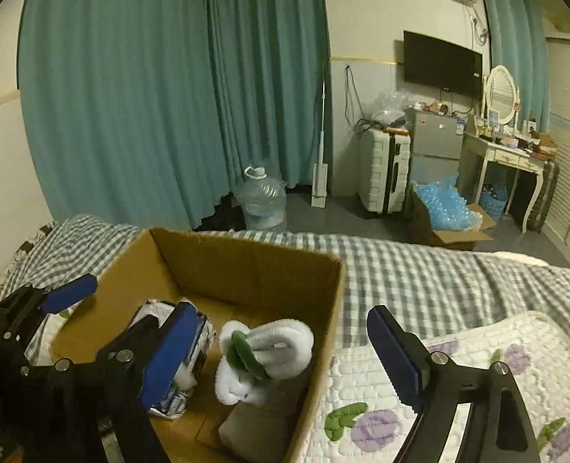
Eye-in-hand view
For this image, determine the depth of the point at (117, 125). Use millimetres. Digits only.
837
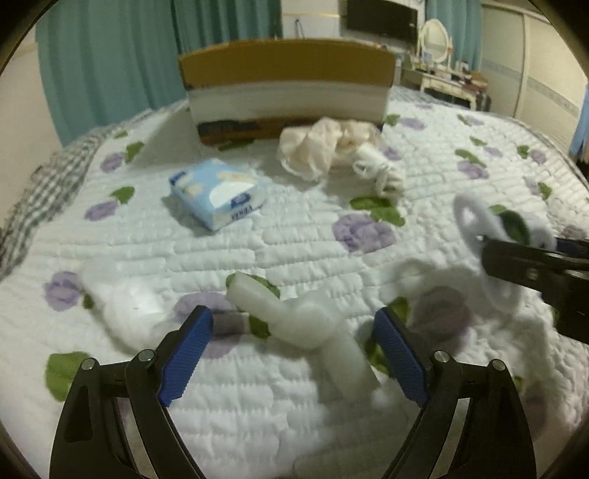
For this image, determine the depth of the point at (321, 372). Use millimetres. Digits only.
104
